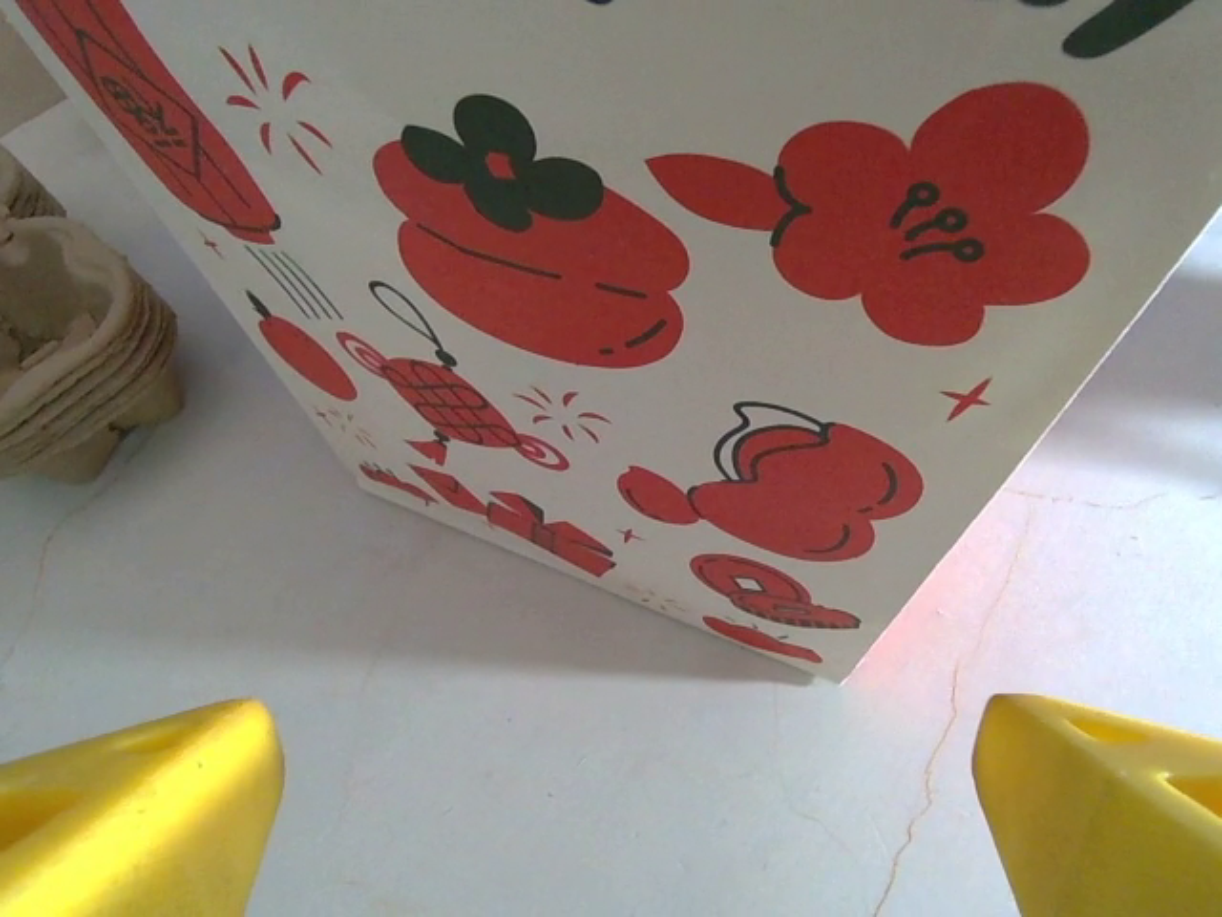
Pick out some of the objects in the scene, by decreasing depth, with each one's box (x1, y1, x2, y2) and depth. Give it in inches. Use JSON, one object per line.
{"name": "cardboard egg carton", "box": [0, 145, 65, 218], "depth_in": 13.4}
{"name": "cardboard egg carton", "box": [0, 218, 181, 481], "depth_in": 11.2}

